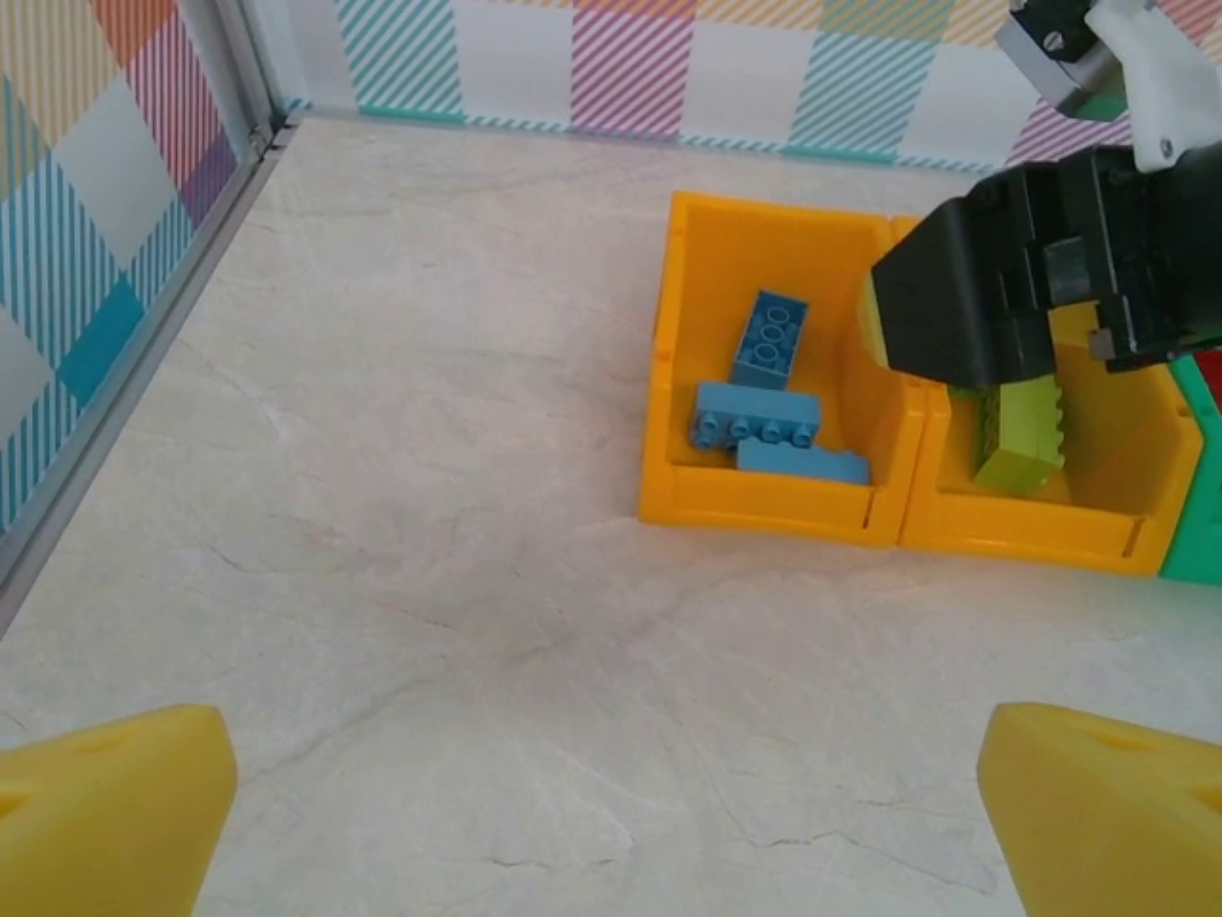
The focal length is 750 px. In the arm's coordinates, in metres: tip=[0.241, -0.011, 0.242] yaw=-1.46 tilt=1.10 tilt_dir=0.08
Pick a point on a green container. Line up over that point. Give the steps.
Green container: pixel (1194, 558)
Going straight down, the gripper lands: below the image
Offset right in the image: about 0.282 m
Offset up in the image: about 0.138 m
Image right, in the arm's axes = (cos(yaw), sin(yaw)) = (cos(-1.46), sin(-1.46)) = (0.111, -0.994)
Image up, in the arm's axes = (-sin(yaw), cos(yaw)) = (0.994, 0.111)
Move = offset right * image right + offset up * image up = 0.282 * (0.111, -0.994) + 0.138 * (0.994, 0.111) = (0.168, -0.265) m
New position = tip + move = (0.241, -0.011) + (0.168, -0.265) = (0.409, -0.276) m
Distance to move = sqrt(0.168^2 + (-0.265)^2) = 0.314 m
Lined up before the move (within 0.02 m)? 0.314 >= 0.02, so no
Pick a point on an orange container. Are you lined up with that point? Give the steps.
Orange container: pixel (732, 249)
Going straight down, the gripper lands: below the image
Offset right in the image: about 0.086 m
Offset up in the image: about 0.320 m
Image right, in the arm's axes = (cos(yaw), sin(yaw)) = (cos(-1.46), sin(-1.46)) = (0.111, -0.994)
Image up, in the arm's axes = (-sin(yaw), cos(yaw)) = (0.994, 0.111)
Move = offset right * image right + offset up * image up = 0.086 * (0.111, -0.994) + 0.320 * (0.994, 0.111) = (0.328, -0.050) m
New position = tip + move = (0.241, -0.011) + (0.328, -0.050) = (0.569, -0.061) m
Distance to move = sqrt(0.328^2 + (-0.050)^2) = 0.332 m
Lined up (within 0.02 m)? 0.332 >= 0.02, so no
